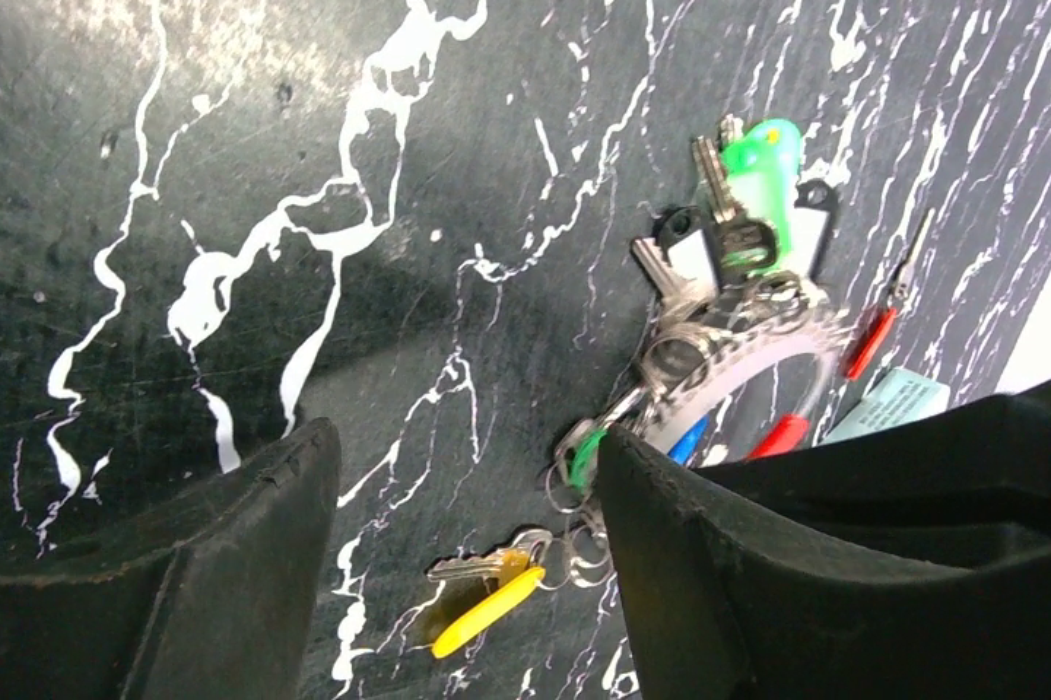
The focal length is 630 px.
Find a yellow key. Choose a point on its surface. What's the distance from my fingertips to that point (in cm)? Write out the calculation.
Where the fingertips would meet: pixel (466, 431), depth ≈ 14.9 cm
Yellow key: pixel (516, 591), depth ≈ 22.1 cm
Ahead = object depth - fingertip depth = 22.1 - 14.9 = 7.2 cm
Right of the fingertips ≈ 1.6 cm
Down from the fingertips ≈ 6.5 cm
Distance = √(ahead² + right² + down²) = √(7.2² + 1.6² + 6.5²) = 9.8 cm
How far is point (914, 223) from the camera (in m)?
0.348
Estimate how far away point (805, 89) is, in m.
0.237
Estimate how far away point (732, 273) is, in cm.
23.5
